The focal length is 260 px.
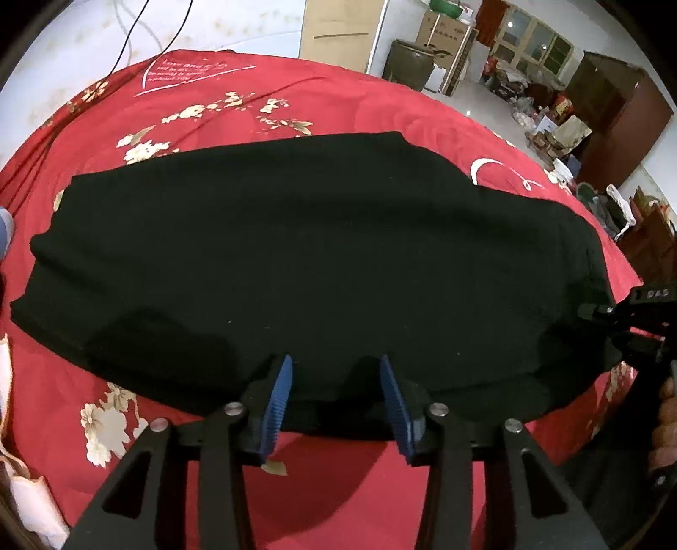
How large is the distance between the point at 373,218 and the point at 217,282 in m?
0.106

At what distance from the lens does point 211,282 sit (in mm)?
132

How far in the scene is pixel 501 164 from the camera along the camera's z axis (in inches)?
9.84

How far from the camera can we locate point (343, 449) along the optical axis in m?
0.114

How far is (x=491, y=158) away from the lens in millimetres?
252

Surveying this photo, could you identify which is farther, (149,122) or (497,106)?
(497,106)

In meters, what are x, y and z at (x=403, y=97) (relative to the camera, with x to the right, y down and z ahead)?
(0.104, -0.293, 0.303)

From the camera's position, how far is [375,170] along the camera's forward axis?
0.617 ft

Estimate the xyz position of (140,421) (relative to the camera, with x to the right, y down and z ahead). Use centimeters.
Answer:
(-10.5, 7.1, 9.8)

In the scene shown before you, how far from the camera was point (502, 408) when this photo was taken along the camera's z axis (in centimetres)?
12.4

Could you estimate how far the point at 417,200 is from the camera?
0.179 meters

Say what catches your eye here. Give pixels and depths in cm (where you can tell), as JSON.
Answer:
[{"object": "black pants", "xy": [305, 253], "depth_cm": 14.8}, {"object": "red floral bedspread", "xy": [211, 105], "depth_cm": 21.7}, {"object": "black cable", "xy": [126, 46]}, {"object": "dark jar", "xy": [408, 63]}]

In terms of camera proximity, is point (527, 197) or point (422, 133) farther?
point (422, 133)

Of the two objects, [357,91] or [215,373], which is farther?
[357,91]

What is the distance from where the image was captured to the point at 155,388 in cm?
10.6

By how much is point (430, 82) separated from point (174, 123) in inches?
106.28
